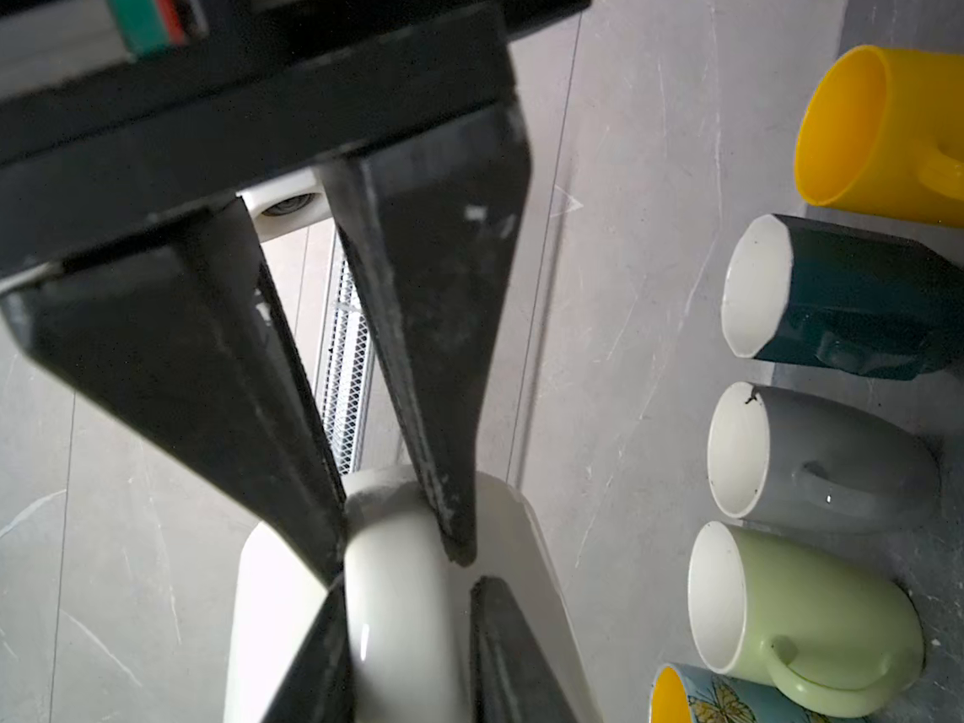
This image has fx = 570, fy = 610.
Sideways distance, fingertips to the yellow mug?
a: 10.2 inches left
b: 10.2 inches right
b
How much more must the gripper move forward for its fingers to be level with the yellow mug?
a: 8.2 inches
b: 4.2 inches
a
